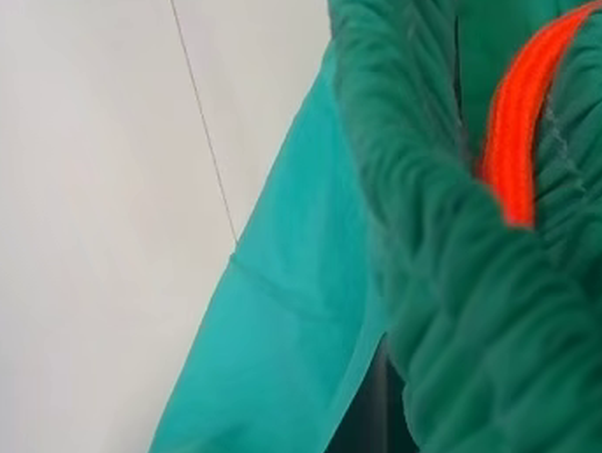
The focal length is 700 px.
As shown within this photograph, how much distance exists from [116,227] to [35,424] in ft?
0.339

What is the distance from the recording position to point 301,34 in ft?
0.784

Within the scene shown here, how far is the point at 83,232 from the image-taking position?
0.313 metres

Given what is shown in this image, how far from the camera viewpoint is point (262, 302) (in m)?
0.215

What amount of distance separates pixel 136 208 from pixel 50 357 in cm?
8.7

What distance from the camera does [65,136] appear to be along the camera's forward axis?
0.329m

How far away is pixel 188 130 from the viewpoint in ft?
0.889

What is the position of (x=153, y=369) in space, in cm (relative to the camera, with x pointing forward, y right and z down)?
(27.0, -5.6, 5.5)

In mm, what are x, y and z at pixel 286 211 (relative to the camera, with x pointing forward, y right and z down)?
(216, -4, -4)

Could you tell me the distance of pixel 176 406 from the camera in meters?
0.238

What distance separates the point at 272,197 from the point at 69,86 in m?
0.152

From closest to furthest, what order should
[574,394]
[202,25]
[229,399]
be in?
[574,394] < [229,399] < [202,25]

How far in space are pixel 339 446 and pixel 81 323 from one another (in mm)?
260

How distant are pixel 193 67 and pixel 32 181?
118mm

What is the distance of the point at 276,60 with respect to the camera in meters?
0.246

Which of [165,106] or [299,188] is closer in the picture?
[299,188]

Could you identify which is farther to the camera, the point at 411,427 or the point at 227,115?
the point at 227,115

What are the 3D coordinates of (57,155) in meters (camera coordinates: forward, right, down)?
(0.332, -0.109, -0.032)

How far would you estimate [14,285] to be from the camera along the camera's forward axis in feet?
1.138

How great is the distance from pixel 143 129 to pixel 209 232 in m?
0.062

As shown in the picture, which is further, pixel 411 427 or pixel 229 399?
pixel 229 399

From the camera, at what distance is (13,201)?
1.164 feet

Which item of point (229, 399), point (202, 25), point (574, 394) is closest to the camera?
point (574, 394)
